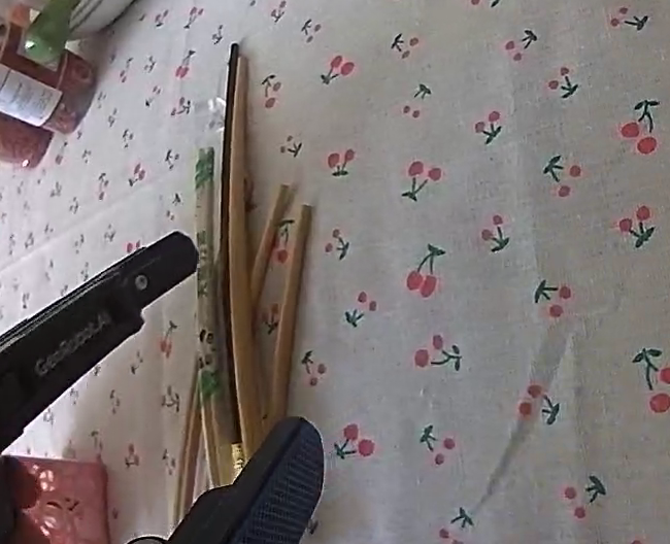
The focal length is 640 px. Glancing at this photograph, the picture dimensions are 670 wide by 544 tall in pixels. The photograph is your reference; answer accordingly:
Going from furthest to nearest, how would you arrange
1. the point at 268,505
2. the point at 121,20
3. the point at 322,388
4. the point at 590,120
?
the point at 121,20
the point at 322,388
the point at 590,120
the point at 268,505

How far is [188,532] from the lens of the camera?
89mm

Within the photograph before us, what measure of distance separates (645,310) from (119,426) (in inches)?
10.68

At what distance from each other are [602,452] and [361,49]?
0.186 m

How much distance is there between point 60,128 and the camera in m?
0.425

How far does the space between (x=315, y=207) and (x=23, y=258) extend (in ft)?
0.997

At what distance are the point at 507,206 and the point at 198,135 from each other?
0.184 m

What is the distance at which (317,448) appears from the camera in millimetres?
121

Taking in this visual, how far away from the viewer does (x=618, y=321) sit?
16.6 centimetres

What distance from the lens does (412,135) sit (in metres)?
0.231

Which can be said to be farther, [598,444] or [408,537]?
[408,537]

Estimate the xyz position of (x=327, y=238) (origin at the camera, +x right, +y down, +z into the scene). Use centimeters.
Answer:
(-0.3, -1.3, 24.8)

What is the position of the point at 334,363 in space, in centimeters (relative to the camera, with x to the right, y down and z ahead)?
(-0.1, 3.3, 23.3)

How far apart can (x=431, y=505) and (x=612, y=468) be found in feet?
0.206

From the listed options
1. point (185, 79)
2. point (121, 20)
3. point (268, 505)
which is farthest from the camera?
point (121, 20)

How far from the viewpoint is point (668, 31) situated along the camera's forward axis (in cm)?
17.2

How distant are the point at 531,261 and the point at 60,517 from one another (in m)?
0.273

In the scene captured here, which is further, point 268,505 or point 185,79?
point 185,79

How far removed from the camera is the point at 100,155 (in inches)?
15.41

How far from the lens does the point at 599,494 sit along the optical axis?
160 millimetres

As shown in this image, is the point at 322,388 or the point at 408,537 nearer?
the point at 408,537

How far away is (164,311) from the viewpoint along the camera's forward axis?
31.2 centimetres

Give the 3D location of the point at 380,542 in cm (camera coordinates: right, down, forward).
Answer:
(1.1, 9.3, 20.6)
